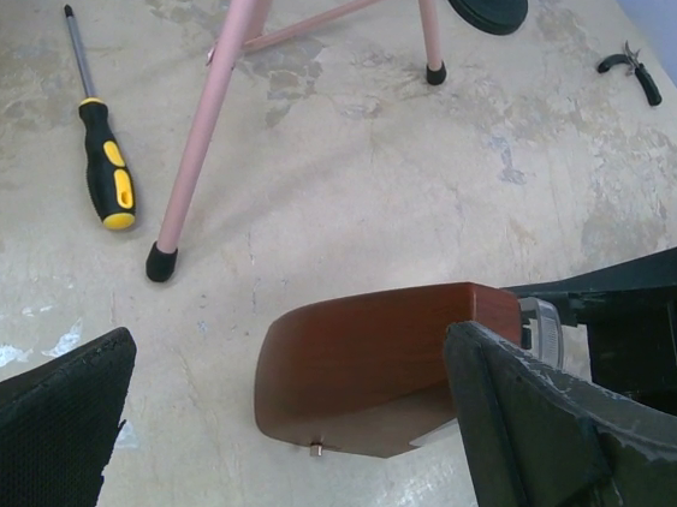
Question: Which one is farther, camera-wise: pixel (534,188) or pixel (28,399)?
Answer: Pixel (534,188) sits farther back.

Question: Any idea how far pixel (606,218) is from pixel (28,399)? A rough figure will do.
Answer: That's roughly 579 mm.

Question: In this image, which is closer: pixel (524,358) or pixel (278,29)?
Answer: Pixel (524,358), by the look of it.

